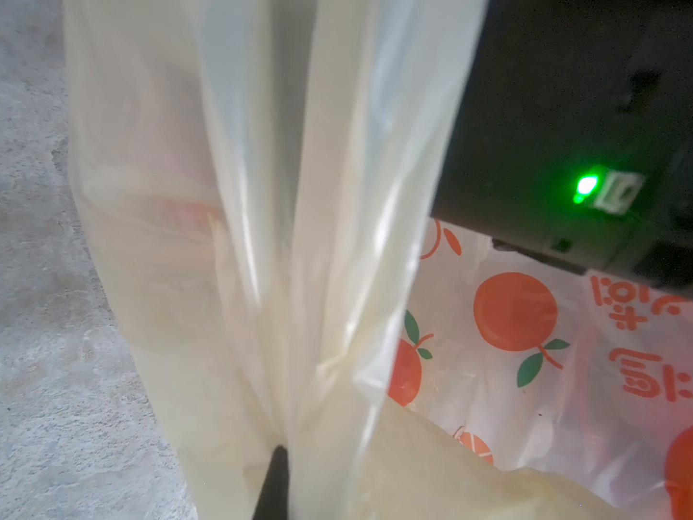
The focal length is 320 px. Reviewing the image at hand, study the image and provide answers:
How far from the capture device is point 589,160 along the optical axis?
0.239 ft

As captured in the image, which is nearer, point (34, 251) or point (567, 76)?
point (567, 76)

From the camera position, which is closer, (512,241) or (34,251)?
(512,241)

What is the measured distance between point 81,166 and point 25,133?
2.9cm

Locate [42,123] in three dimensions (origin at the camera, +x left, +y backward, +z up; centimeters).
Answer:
(15.6, -14.3, 6.6)

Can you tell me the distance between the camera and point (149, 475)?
0.517ft

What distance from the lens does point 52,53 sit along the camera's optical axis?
146mm

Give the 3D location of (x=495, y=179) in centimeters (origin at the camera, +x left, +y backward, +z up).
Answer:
(-3.3, -8.1, 1.7)

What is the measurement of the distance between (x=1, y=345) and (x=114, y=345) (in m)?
0.051

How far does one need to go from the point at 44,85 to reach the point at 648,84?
0.744 feet

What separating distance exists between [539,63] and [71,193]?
0.195m

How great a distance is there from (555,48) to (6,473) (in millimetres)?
253

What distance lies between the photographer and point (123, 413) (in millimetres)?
153

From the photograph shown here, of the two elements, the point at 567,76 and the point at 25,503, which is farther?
the point at 25,503

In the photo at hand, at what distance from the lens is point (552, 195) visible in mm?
77

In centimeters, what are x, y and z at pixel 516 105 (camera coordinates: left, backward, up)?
(-3.4, -7.5, 2.9)

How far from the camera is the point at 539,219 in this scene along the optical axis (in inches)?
3.16

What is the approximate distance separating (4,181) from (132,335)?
95 millimetres

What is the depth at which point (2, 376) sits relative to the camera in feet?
0.427

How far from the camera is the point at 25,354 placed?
135 mm

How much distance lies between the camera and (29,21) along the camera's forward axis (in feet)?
0.465
